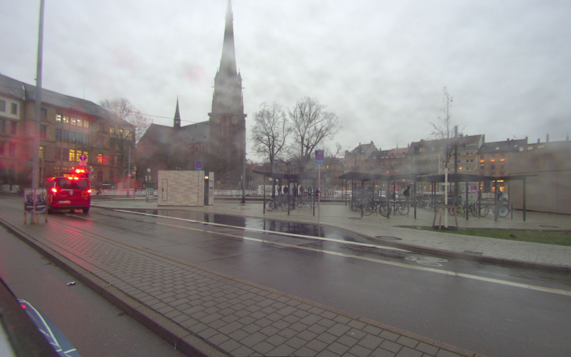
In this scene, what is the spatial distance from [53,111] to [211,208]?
67.7 meters

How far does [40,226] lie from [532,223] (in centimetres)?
2157

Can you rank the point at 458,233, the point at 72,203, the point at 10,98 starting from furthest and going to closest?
the point at 10,98
the point at 72,203
the point at 458,233

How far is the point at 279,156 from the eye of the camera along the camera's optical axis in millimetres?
60093

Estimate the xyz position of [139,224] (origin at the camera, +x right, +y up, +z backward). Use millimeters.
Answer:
(-5797, -1878, -12146)

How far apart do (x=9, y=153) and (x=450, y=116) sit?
80142mm

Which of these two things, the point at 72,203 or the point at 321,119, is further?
the point at 321,119

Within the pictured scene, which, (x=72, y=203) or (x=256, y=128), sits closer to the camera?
(x=72, y=203)

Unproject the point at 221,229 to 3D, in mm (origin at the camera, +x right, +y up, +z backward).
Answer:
(-2281, -1925, -11393)

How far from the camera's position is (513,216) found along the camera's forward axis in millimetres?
18415

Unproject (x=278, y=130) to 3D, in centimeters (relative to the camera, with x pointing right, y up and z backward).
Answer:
(-62, 1102, -7168)

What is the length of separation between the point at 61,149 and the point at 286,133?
179 feet

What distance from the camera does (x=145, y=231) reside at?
9982 mm

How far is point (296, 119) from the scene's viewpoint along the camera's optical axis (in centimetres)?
6151

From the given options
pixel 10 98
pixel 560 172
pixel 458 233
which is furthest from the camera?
pixel 10 98

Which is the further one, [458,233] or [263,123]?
[263,123]

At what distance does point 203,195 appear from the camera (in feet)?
77.3

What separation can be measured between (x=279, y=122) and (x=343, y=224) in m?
59.5

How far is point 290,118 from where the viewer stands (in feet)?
222

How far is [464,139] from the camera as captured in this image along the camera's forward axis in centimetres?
1254

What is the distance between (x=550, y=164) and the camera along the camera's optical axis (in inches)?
814

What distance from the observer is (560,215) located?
1978 cm

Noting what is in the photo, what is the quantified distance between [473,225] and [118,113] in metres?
67.2
